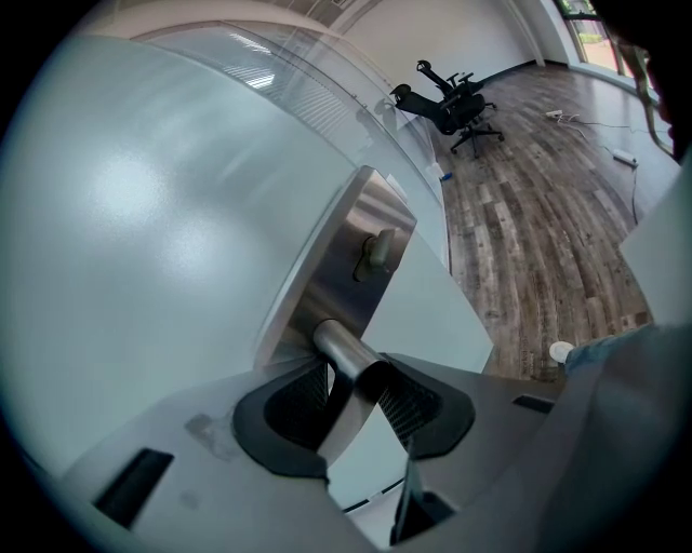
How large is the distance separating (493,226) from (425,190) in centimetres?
58.9

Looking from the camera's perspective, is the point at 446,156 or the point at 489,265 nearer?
the point at 489,265

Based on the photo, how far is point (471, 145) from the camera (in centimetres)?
137.8

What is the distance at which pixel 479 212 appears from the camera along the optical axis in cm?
106.9

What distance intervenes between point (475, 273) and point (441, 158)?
70.96 inches

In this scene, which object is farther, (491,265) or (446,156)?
(446,156)

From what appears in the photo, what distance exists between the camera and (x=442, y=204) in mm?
1372

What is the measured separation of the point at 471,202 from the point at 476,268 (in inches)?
26.40

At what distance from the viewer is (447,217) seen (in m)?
1.307

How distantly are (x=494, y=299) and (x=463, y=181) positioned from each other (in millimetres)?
1256

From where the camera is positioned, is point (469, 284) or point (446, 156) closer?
point (469, 284)

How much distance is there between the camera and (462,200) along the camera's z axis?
1250 millimetres

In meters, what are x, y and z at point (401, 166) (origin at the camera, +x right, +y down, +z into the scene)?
(0.366, -0.734, 0.961)

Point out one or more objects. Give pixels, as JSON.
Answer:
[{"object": "small thumb-turn", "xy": [375, 251]}, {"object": "plate", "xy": [336, 284]}, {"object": "round steel door handle", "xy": [345, 362]}]

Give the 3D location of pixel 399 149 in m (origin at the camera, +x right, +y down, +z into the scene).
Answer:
(0.387, -0.937, 1.014)

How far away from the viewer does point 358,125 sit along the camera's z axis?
742 millimetres

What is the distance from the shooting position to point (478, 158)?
1.247 meters

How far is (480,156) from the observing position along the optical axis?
123.6 cm
